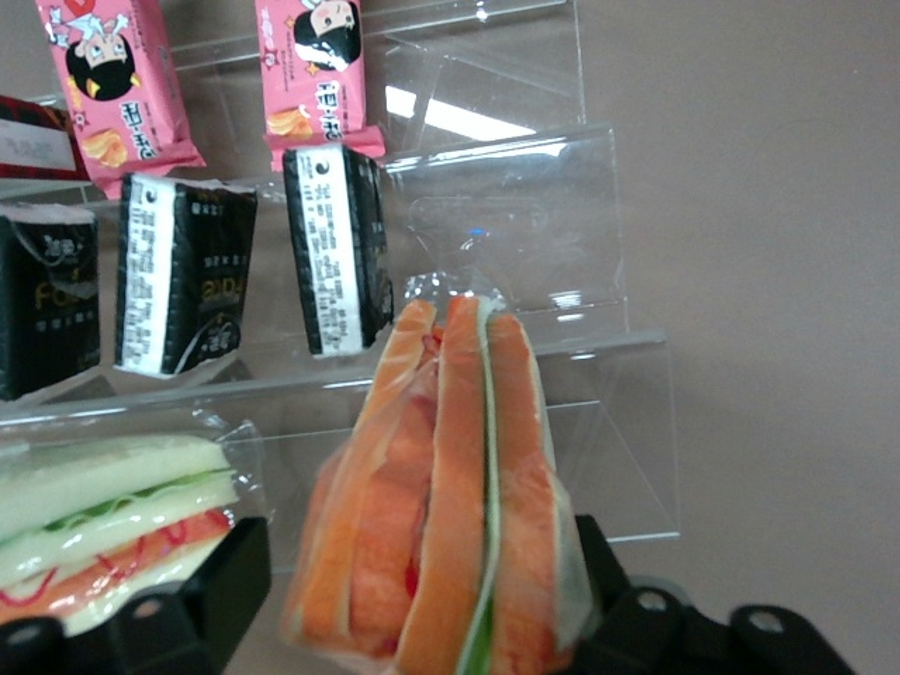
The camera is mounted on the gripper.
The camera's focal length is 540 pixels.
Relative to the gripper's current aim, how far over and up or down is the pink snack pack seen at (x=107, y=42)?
Correction is 157 mm left and 180 mm up.
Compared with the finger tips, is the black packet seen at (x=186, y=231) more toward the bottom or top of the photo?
The black packet seen at (x=186, y=231) is closer to the top edge than the finger tips.
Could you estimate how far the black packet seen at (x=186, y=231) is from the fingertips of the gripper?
134 mm away.
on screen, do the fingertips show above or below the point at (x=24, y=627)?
In the camera image, the fingertips are above the point at (x=24, y=627).
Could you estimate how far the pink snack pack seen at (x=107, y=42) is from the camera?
255 mm.
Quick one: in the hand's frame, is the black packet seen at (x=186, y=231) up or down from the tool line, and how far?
Go 86 mm up.
